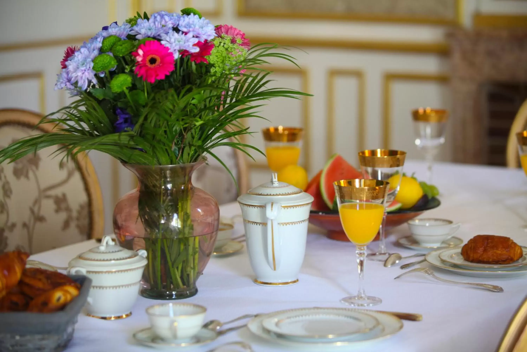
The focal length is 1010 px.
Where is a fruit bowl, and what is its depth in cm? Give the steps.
Pixel: (391, 219)
Edges: (311, 223), (440, 204)
Size in the image = √((440 - 311)² + (223 - 204)²) = 130 px
Actual size ≈ 27.7 cm
Distance from the camera = focal length × actual size / size in the image = 1010 × 27.7 / 130 = 215.2 cm
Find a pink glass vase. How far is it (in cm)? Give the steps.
Pixel: (168, 228)
Edges: (159, 166), (177, 298)
Size in the image = √((177 - 159)² + (298 - 166)²) = 133 px
Actual size ≈ 22.6 cm
Distance from the camera = focal length × actual size / size in the image = 1010 × 22.6 / 133 = 171.6 cm
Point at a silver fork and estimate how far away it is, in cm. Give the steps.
Pixel: (450, 281)
Edges: (395, 277), (503, 289)
Size in the image = √((503 - 395)² + (289 - 277)²) = 109 px
Actual size ≈ 19.0 cm
Distance from the camera = focal length × actual size / size in the image = 1010 × 19.0 / 109 = 176.1 cm
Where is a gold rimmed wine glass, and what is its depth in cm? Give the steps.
Pixel: (360, 223)
Edges: (360, 179), (361, 305)
Size in the image = √((361 - 360)² + (305 - 179)²) = 126 px
Actual size ≈ 21.5 cm
Distance from the camera = focal length × actual size / size in the image = 1010 × 21.5 / 126 = 172.3 cm
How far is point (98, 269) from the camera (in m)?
1.601
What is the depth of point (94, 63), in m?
1.629
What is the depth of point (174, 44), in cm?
162.1
